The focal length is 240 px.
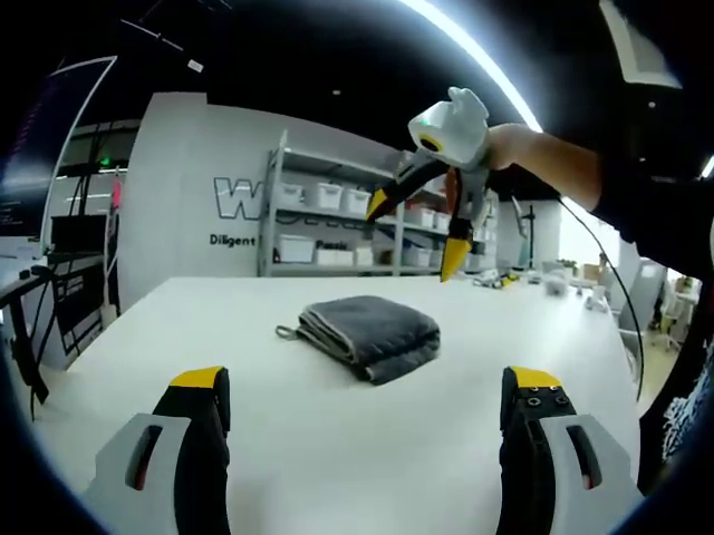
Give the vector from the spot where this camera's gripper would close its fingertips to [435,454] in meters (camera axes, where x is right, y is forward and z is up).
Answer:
(0.061, 0.011, -0.096)

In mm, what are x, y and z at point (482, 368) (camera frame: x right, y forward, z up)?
(172, 281, -143)

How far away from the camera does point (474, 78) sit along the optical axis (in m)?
1.697

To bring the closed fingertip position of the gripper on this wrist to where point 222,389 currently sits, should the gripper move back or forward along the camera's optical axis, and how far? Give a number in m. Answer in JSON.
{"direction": "back", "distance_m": 0.037}

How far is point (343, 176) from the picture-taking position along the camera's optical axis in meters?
2.821

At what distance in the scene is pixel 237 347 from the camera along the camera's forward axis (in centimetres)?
30.1

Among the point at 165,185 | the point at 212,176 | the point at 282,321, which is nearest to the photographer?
the point at 282,321

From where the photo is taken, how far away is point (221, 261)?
7.474 ft

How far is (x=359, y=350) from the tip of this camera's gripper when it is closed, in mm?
142

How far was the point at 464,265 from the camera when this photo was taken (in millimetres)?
3809

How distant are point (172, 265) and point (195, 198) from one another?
29.83 inches

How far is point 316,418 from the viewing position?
0.179 meters

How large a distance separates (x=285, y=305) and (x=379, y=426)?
43.8 centimetres

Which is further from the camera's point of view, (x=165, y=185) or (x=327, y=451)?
(x=165, y=185)

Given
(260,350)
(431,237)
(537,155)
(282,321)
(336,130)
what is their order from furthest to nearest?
(431,237), (336,130), (282,321), (260,350), (537,155)

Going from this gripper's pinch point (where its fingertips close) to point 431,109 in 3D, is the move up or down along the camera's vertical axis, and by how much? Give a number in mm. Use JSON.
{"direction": "up", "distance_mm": 212}

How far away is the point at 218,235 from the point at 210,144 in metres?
1.072

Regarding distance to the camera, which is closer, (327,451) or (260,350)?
(327,451)

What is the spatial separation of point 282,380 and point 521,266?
7.612 ft

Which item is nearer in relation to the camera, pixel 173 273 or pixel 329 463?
pixel 329 463

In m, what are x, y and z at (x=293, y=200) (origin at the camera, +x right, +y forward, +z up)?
(-0.666, 2.227, 0.668)

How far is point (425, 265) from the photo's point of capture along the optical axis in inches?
131.89

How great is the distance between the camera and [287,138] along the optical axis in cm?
253.6

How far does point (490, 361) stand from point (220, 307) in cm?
55.9

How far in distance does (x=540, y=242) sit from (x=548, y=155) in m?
6.278

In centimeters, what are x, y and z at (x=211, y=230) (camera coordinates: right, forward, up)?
(-161.9, 217.6, 40.2)

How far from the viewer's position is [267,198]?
244.9 centimetres
